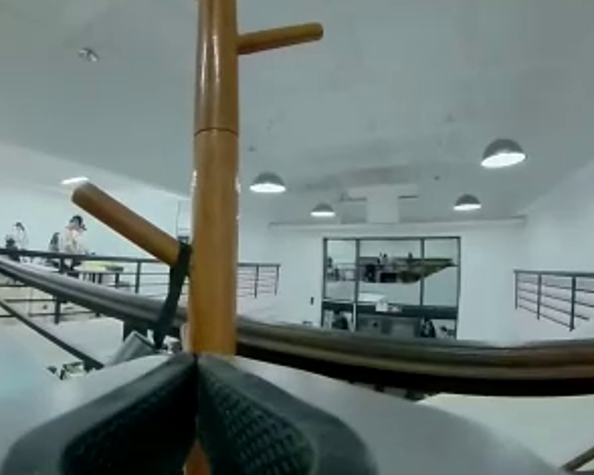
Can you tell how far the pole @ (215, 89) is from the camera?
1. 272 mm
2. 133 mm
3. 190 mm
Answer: 3. 190 mm
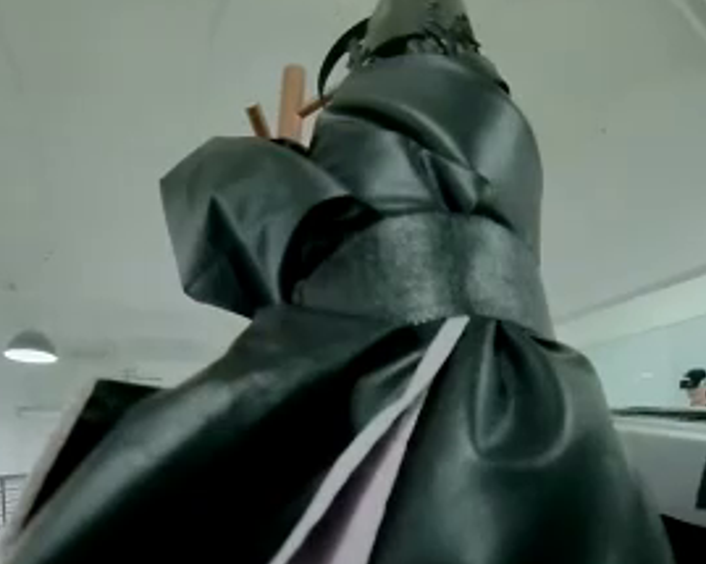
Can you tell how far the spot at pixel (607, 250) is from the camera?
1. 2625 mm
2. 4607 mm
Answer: 1. 2625 mm
